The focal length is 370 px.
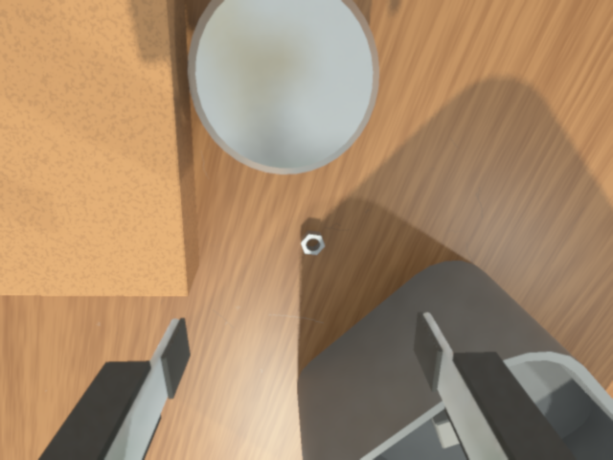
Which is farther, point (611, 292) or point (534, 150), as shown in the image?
point (611, 292)

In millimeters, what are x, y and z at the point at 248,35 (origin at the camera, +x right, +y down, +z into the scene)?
(-24, -80, 154)

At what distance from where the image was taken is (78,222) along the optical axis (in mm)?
178

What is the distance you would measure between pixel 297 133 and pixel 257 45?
0.131 ft

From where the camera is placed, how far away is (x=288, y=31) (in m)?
0.154

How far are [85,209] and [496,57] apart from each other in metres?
0.223

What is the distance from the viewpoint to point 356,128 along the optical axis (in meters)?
0.173

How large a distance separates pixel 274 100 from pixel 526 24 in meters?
0.141

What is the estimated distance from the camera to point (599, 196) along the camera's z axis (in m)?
0.238

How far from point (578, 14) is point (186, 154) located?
216 mm

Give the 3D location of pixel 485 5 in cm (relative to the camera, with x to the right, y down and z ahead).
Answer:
(9.1, -11.4, 18.8)

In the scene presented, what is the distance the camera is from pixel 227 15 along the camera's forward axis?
15.0 cm

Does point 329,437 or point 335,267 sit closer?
point 329,437

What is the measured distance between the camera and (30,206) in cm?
17.3

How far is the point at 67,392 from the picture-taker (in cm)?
26.3

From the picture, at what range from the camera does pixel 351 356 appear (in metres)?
0.242

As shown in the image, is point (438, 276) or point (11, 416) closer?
point (438, 276)
